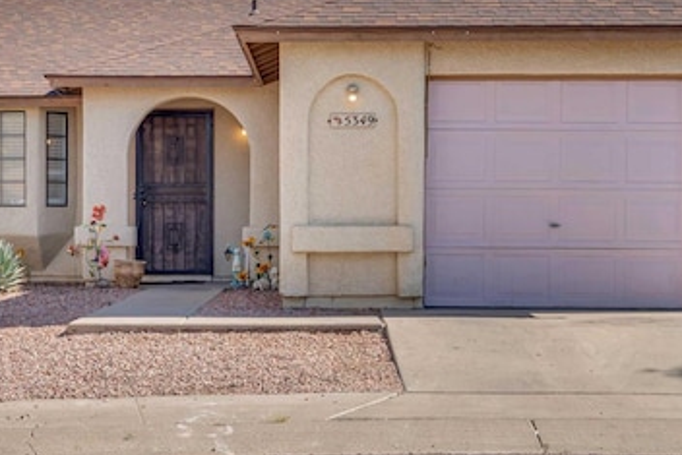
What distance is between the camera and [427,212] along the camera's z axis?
11931mm

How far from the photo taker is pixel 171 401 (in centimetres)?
747

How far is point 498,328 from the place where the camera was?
1029 cm

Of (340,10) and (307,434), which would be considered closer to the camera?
(307,434)

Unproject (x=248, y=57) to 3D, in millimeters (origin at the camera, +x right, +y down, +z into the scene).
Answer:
(-1186, -2194, 12751)

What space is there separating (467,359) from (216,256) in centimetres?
781

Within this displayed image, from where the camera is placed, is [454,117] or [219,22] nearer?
[454,117]

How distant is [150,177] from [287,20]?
218 inches

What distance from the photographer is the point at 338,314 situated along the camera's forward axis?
1115cm

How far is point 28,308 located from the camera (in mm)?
12135

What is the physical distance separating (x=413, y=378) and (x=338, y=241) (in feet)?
11.4

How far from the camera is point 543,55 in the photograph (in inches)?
465

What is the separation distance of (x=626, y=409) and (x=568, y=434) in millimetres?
880

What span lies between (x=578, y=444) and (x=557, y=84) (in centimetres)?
635

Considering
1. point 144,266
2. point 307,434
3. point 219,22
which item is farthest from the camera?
point 219,22

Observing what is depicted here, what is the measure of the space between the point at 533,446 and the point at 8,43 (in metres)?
13.4

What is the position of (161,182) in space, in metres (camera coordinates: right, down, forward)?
(-2.93, -0.73, 16.13)

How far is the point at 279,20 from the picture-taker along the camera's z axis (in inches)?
450

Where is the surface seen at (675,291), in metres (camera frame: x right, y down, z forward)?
(3.95, 0.76, 12.05)

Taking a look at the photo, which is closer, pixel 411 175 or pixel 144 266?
pixel 411 175

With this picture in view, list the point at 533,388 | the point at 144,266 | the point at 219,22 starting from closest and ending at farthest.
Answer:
the point at 533,388, the point at 144,266, the point at 219,22

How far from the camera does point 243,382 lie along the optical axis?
805cm

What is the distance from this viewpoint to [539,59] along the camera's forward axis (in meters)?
11.8
